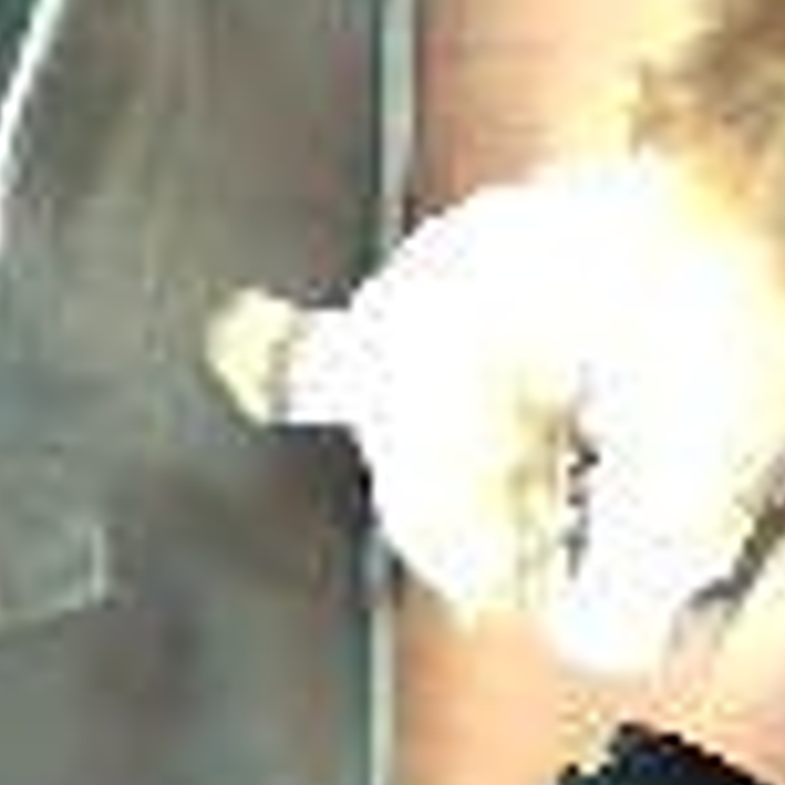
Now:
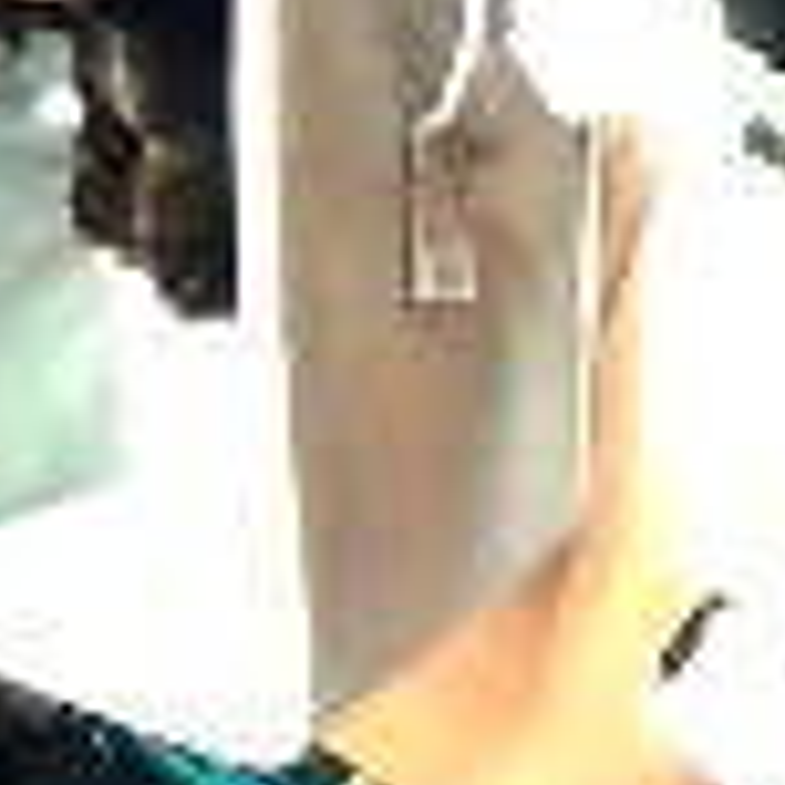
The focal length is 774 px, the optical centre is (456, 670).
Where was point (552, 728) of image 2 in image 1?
out of view
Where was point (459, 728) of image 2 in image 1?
out of view
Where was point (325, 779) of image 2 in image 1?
out of view
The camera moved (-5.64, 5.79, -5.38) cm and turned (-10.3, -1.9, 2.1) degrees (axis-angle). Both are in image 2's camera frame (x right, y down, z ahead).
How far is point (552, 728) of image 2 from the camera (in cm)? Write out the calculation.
Same point in image 1: out of view, so can't triangulate
Depth ~ 31.9 cm
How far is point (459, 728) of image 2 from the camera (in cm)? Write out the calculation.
Same point in image 1: out of view, so can't triangulate
Depth ~ 34.2 cm
